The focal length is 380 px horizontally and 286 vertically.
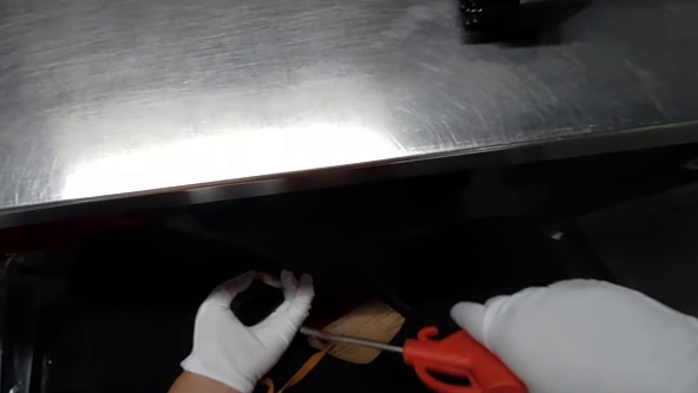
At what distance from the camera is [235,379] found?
295 mm

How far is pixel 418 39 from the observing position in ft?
0.73

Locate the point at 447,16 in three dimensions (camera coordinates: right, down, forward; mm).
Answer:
(55, -139, 230)

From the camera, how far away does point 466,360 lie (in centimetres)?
24.4

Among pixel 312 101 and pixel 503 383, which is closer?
pixel 312 101

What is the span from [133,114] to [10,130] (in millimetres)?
76

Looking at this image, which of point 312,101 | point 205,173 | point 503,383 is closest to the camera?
point 205,173

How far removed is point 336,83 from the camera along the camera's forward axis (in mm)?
207

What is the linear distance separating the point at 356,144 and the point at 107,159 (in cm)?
13.3

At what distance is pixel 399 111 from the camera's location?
0.665 ft

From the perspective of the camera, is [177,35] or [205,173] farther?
[177,35]

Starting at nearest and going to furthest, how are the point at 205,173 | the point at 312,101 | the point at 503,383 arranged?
1. the point at 205,173
2. the point at 312,101
3. the point at 503,383

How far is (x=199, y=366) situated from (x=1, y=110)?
0.940 feet

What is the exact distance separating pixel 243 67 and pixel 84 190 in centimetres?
12.9

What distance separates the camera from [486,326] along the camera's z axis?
243 millimetres

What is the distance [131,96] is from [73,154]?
0.06 m

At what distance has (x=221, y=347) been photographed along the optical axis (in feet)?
0.99

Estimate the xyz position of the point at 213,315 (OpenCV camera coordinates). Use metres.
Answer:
(-0.121, 0.142, 0.323)

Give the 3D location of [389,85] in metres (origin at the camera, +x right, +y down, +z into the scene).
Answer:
(0.020, -0.079, 0.208)

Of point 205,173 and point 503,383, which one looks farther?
point 503,383

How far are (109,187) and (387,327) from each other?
37.9cm

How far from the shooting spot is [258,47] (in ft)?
0.70

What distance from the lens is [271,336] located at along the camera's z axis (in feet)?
1.10
